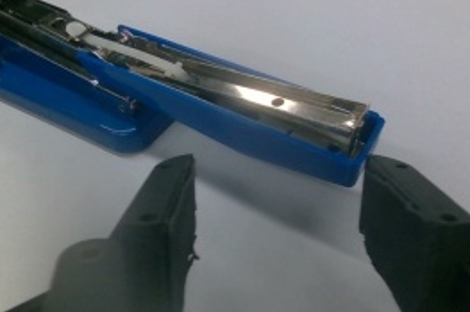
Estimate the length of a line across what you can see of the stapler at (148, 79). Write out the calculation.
Physical size ~ 4.7 cm
Opposite edges: (122, 152), (163, 40)
Size in pixels = sqrt((163 - 122)**2 + (152 - 40)**2) = 119 px
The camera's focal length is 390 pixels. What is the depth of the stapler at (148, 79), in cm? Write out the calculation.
Distance = focal length * physical size / size in pixels = 390 * 4.7 / 119 = 15.4 cm
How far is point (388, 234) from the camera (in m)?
0.08
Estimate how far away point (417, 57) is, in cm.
19.5
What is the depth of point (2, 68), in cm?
17.8
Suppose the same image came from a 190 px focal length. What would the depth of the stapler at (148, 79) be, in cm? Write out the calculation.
Distance = focal length * physical size / size in pixels = 190 * 4.7 / 119 = 7.5 cm
